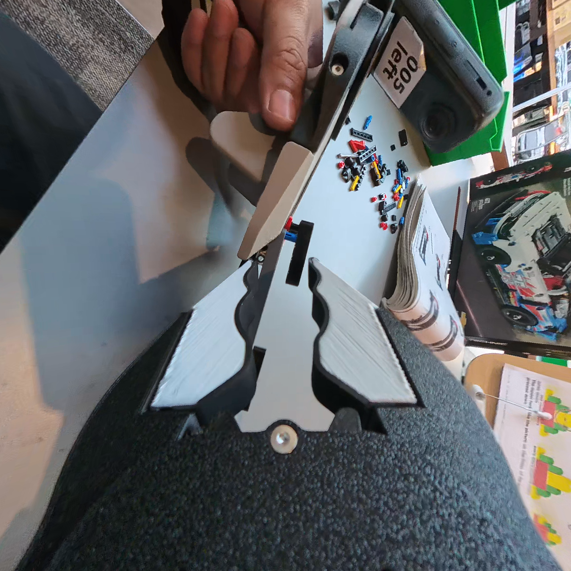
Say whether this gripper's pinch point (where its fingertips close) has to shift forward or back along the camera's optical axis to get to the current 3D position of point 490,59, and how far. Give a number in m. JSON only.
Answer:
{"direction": "forward", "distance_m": 0.301}

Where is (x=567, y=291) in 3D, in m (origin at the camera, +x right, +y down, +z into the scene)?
(0.502, 0.010, 0.426)

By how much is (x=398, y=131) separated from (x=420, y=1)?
0.939 ft

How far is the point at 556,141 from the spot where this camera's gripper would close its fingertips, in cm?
404.0

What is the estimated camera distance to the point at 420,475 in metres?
0.046

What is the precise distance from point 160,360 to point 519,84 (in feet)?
12.045

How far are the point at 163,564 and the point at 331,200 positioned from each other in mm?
284

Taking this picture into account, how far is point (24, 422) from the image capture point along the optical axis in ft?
0.380

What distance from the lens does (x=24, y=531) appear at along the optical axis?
0.115m

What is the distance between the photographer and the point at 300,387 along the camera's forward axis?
235 mm

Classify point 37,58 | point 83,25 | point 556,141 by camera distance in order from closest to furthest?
point 37,58, point 83,25, point 556,141

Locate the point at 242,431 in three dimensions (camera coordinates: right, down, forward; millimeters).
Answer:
(-34, 117, 193)

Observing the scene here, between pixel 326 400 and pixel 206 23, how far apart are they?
0.202m

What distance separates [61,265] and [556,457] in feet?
2.011

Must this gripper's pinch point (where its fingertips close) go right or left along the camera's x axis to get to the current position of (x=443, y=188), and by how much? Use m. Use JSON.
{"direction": "right", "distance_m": 0.346}

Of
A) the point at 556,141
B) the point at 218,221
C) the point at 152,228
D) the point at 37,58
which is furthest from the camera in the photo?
the point at 556,141

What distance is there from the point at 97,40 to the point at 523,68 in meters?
3.677

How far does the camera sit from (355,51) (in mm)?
108

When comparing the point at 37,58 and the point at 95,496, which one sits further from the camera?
the point at 37,58

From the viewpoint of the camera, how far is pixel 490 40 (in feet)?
1.424

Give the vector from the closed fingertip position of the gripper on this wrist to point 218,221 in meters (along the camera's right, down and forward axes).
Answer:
(-0.051, -0.035, 0.031)

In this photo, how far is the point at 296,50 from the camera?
11.7cm

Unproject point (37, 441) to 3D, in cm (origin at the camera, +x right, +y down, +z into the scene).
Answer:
(-12.3, 7.7, 11.8)

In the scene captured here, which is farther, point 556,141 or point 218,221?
point 556,141

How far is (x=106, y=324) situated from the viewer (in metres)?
0.138

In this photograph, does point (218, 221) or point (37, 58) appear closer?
point (218, 221)

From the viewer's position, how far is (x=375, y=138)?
1.112 ft
